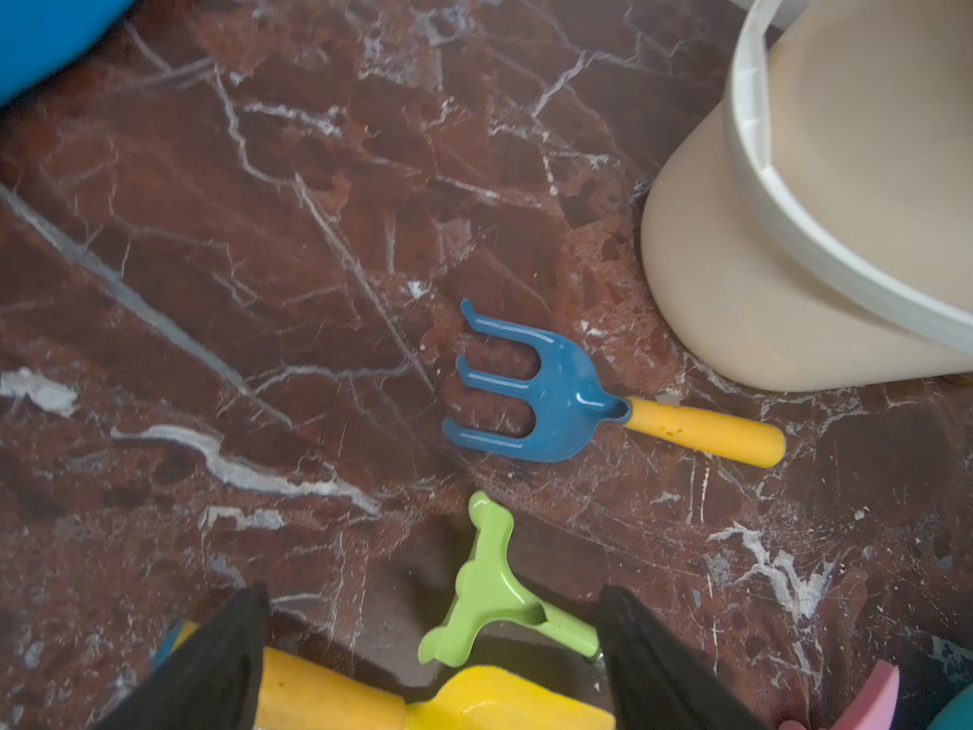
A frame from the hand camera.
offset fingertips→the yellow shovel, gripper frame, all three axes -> Getting the fingertips onto the yellow shovel requires moving 2.7 centimetres to the right, 13.1 centimetres down and 4.5 centimetres forward.
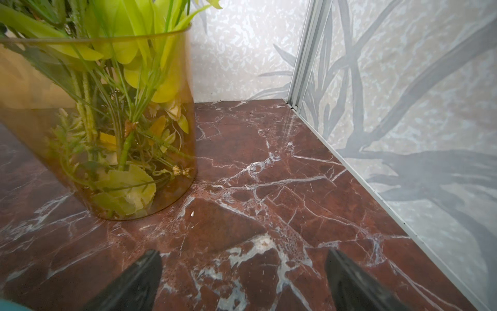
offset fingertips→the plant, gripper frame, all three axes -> Getting the fingertips onto the plant requires moving 10.4 centimetres to the left, 3.7 centimetres up and 6.6 centimetres forward.
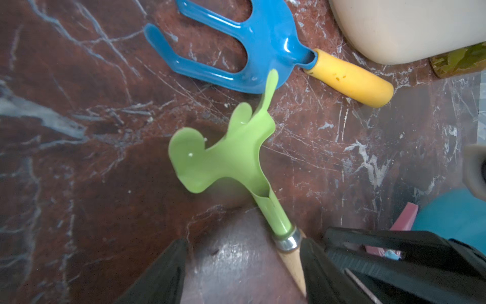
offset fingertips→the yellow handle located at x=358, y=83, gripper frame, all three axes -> Getting the fingertips onto the yellow handle located at x=358, y=83 requires moving 10.2 centimetres to the right, 7.0 centimetres up and 9.5 centimetres forward.
